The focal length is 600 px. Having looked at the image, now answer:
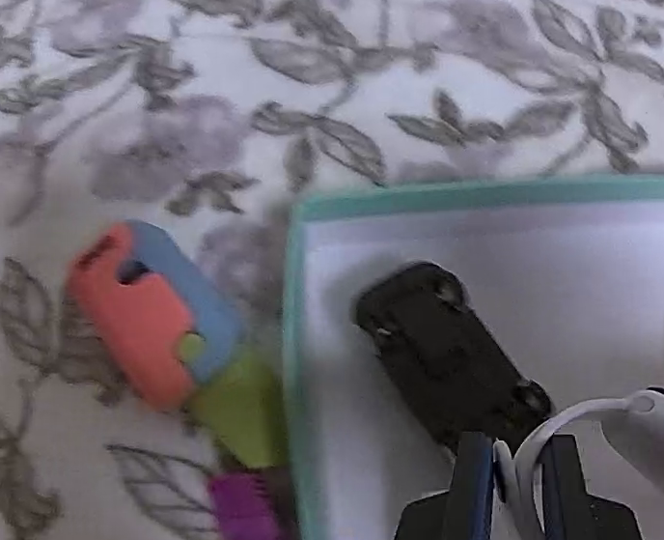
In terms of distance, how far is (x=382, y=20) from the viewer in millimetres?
274

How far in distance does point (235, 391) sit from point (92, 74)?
18.2cm

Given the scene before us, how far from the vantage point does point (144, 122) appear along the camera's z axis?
25.4 centimetres

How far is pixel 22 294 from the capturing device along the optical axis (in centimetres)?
21.9

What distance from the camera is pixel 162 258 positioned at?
205mm

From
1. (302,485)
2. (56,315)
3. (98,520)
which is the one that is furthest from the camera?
(56,315)

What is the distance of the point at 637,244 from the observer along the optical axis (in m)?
0.210

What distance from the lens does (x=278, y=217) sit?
0.744 feet

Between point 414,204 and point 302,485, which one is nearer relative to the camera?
point 302,485

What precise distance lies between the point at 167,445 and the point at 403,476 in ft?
0.263

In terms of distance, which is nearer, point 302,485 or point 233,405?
point 302,485

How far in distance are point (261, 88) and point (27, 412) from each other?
0.541 feet

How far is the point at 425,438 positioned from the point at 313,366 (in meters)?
0.043

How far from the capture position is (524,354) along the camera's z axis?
194 mm

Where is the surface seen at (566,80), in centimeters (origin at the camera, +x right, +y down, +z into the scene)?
(10.6, -9.1, 25.4)

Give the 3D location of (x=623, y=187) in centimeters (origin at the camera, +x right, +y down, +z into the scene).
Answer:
(10.6, -3.1, 19.8)

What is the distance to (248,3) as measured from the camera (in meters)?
0.285

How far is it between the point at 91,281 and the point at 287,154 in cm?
9.3

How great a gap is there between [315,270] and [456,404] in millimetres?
72

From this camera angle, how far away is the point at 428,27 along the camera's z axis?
272 mm

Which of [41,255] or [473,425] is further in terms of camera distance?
[41,255]

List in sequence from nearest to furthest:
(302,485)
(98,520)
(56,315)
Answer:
(302,485), (98,520), (56,315)

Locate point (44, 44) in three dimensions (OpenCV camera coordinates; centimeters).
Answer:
(-16.6, -11.9, 28.4)
